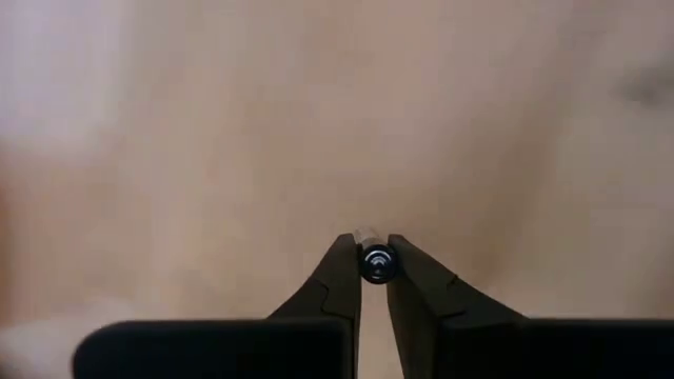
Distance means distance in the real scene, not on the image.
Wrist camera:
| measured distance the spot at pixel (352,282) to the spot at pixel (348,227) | 0.06 m. |
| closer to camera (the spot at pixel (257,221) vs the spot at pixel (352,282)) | The spot at pixel (352,282). |
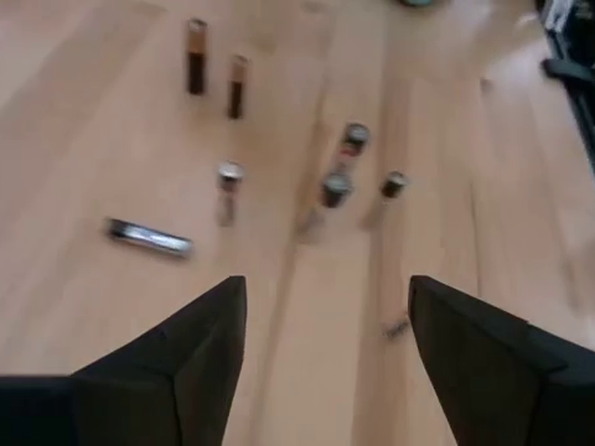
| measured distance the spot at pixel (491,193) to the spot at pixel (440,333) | 0.24 m. |
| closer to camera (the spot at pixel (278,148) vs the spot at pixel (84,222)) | The spot at pixel (84,222). |
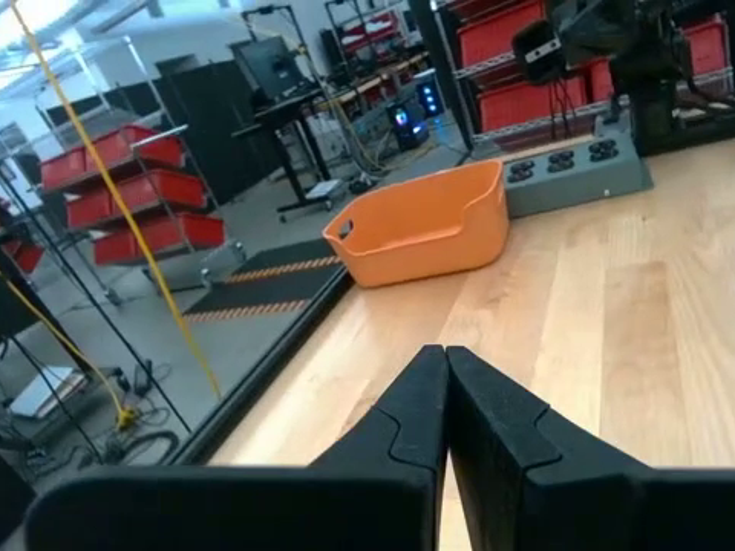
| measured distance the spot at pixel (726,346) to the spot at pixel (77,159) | 4.23 m. |
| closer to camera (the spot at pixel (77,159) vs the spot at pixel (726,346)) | The spot at pixel (726,346). |
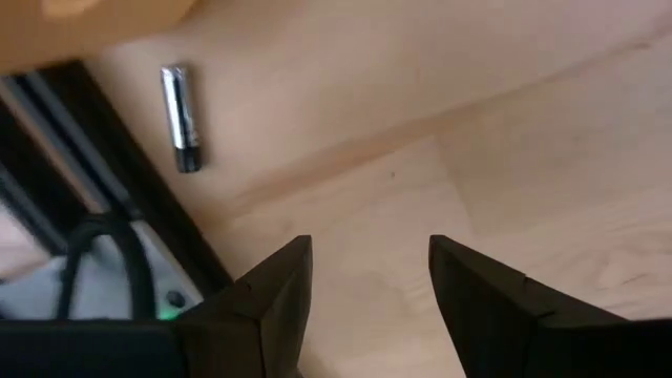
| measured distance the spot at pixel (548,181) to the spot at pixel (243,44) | 0.12 m. |
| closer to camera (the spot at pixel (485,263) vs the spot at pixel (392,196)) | The spot at pixel (485,263). |
